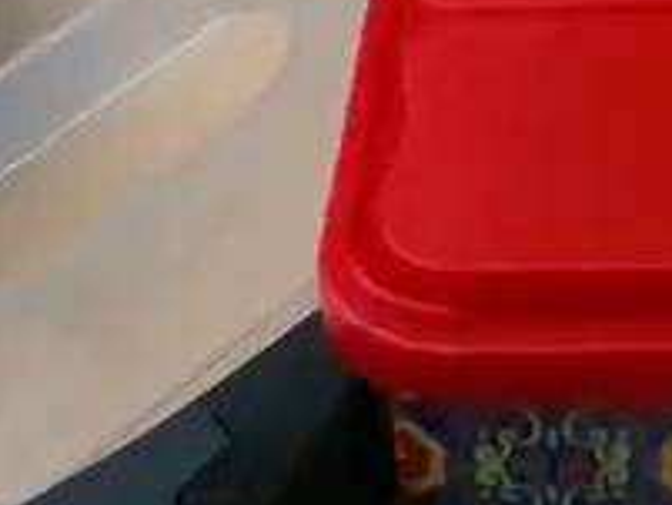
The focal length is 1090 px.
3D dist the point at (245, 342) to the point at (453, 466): 122 mm
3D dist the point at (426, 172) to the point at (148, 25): 160 mm
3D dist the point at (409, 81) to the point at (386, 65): 3 mm
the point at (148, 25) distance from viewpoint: 222 mm
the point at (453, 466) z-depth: 75 mm
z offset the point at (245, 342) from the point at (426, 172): 122 mm
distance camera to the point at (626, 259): 65 mm
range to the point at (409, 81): 80 mm
